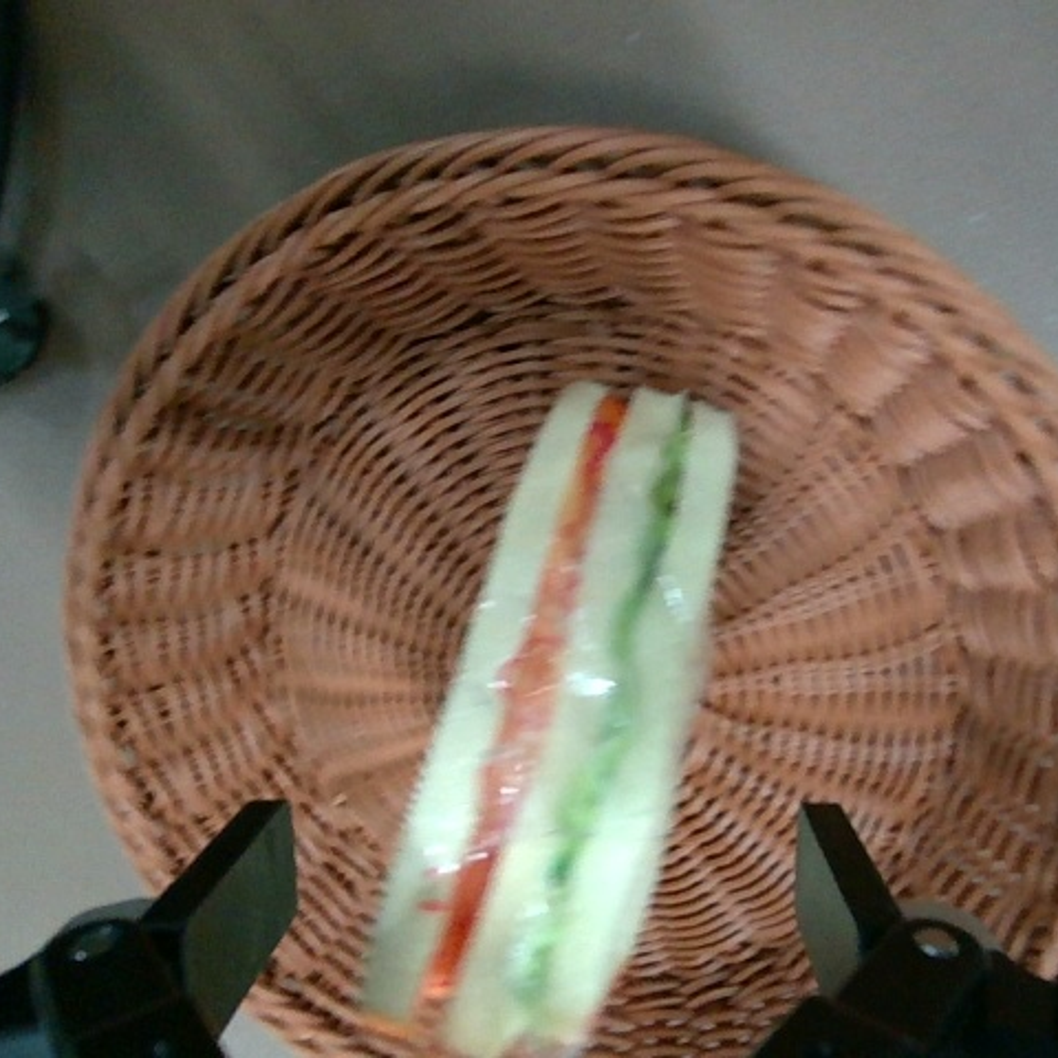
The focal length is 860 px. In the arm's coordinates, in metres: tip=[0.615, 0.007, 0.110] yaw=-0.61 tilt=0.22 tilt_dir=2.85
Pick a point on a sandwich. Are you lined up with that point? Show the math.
Sandwich: pixel (565, 719)
Where the gripper would land: (554, 811)
Error right in the image ≈ -0.001 m
Error up in the image ≈ 0.013 m
Image right, in the arm's axes = (cos(yaw), sin(yaw)) = (cos(-0.61), sin(-0.61)) = (0.820, -0.573)
Image up, in the arm's axes = (-sin(yaw), cos(yaw)) = (0.573, 0.820)
Move = error right * image right + error up * image up = -0.001 * (0.820, -0.573) + 0.013 * (0.573, 0.820) = (0.007, 0.011) m
Goal = tip + move = (0.615, 0.007) + (0.007, 0.011) = (0.622, 0.018) m
Distance to move = sqrt(0.007^2 + 0.011^2) = 0.013 m
Lined up (within 0.02 m)? 0.013 < 0.02, so yes
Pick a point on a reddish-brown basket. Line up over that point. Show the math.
Reddish-brown basket: pixel (1008, 574)
Where the gripper would land: (554, 811)
Error right in the image ≈ 0.096 m
Error up in the image ≈ 0.030 m
Image right, in the arm's axes = (cos(yaw), sin(yaw)) = (cos(-0.61), sin(-0.61)) = (0.820, -0.573)
Image up, in the arm's axes = (-sin(yaw), cos(yaw)) = (0.573, 0.820)
Move = error right * image right + error up * image up = 0.096 * (0.820, -0.573) + 0.030 * (0.573, 0.820) = (0.096, -0.030) m
Goal = tip + move = (0.615, 0.007) + (0.096, -0.030) = (0.711, -0.023) m
Distance to move = sqrt(0.096^2 + (-0.030)^2) = 0.101 m
Lined up already (within 0.02 m)? 0.101 >= 0.02, so no
